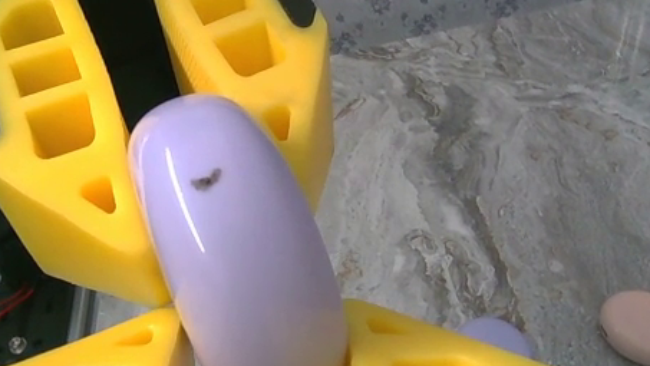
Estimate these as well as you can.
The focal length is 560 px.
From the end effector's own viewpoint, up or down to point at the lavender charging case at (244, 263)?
Up.
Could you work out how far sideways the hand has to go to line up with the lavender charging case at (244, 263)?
2 millimeters left.
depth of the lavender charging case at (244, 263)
Approx. 64 millimeters.
